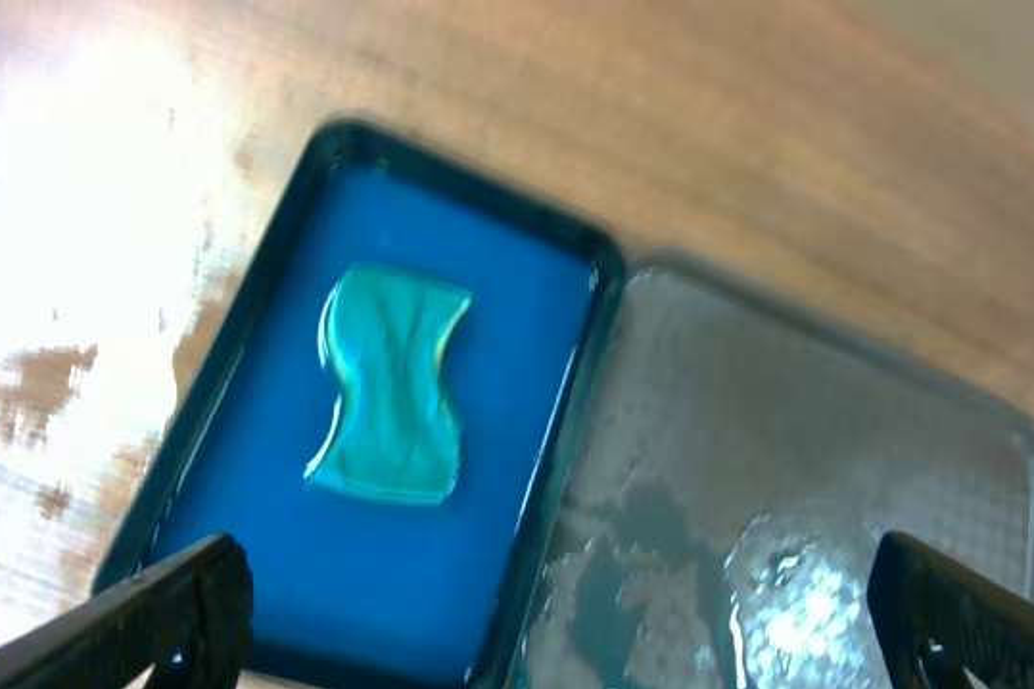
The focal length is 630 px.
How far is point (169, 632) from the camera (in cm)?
7.7
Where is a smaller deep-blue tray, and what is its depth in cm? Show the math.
Pixel: (392, 584)
Edge pixels: (214, 345), (555, 512)
Apparent size = √((555 − 214)² + (512 − 345)²) = 380 px
Physical size ≈ 19.2 cm
Depth = focal length × physical size ÷ apparent size = 630 × 19.2 ÷ 380 = 31.8 cm
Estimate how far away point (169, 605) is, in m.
0.08
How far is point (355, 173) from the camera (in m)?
0.36
